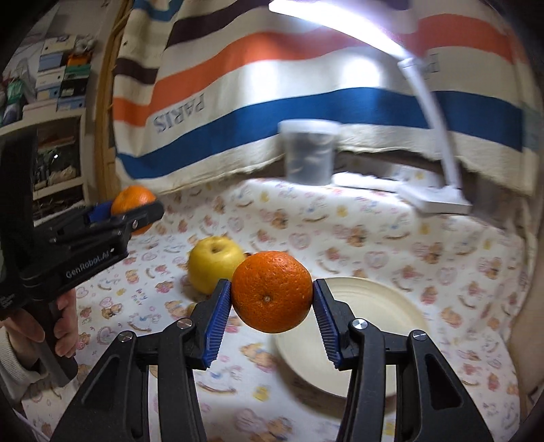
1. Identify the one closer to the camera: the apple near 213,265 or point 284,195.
The apple near 213,265
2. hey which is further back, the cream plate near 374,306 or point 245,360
The cream plate near 374,306
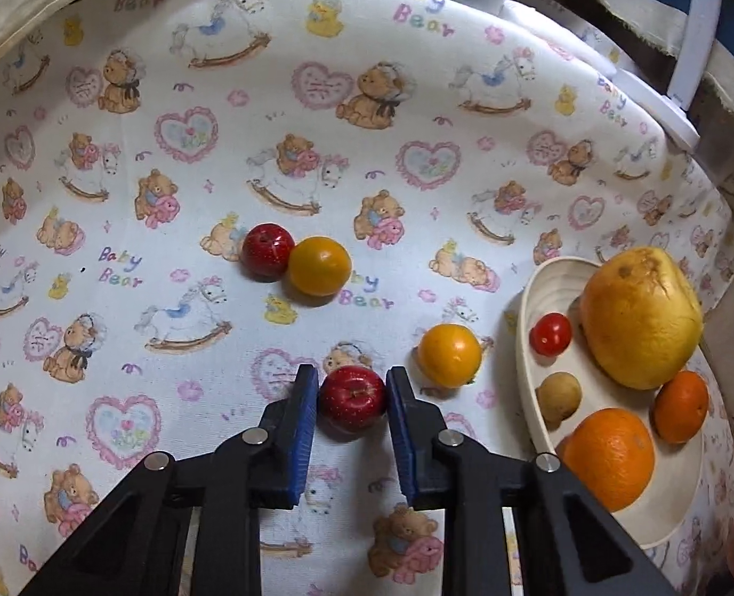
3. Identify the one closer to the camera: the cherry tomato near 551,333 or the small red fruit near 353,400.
The small red fruit
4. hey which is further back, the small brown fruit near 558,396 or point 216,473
The small brown fruit near 558,396
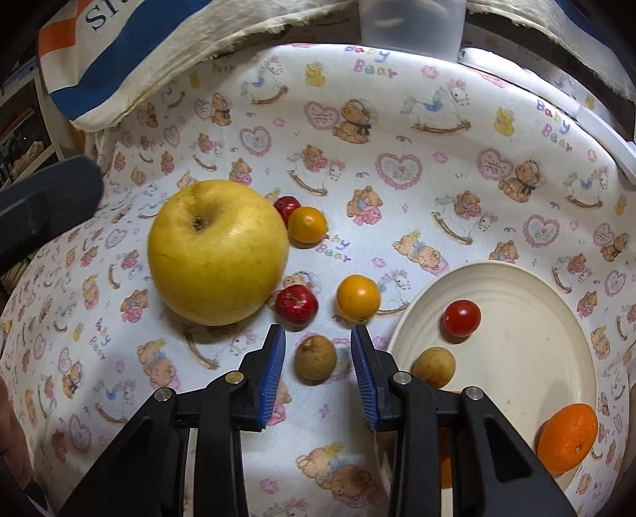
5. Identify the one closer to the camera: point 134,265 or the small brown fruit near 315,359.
The small brown fruit near 315,359
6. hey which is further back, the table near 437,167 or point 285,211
Point 285,211
